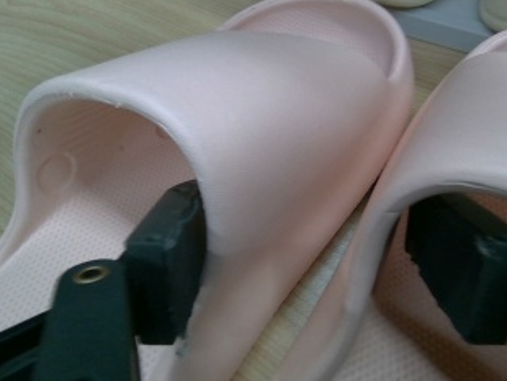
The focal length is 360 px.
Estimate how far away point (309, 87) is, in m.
0.10
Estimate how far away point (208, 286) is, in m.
0.08
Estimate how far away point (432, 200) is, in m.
0.08
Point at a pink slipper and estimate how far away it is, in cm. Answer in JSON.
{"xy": [259, 107], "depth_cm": 8.1}
